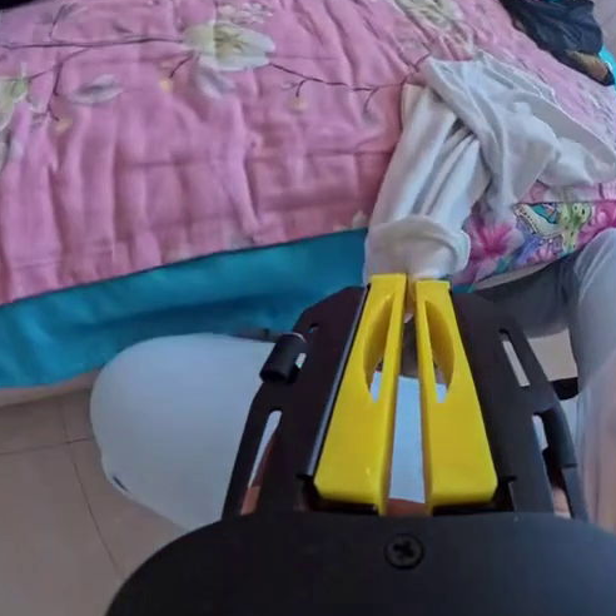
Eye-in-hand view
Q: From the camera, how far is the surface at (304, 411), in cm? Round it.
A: 8 cm
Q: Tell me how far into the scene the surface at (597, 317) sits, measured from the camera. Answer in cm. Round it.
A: 43 cm
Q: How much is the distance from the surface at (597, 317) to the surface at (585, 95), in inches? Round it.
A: 24 in
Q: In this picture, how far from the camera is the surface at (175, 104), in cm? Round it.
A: 30 cm
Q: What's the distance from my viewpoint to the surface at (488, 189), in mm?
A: 383 mm
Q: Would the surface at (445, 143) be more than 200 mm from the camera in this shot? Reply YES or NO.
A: YES
